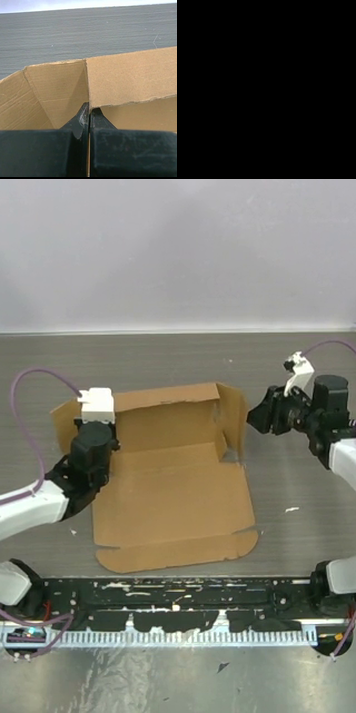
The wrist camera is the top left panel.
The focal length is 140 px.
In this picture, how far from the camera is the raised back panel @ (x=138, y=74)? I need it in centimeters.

12.7

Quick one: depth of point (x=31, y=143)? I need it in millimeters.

33

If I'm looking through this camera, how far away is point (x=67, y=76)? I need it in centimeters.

16.2

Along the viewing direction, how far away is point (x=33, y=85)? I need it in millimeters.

167

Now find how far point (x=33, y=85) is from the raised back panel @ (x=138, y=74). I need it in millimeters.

115

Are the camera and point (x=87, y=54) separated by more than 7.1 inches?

Yes

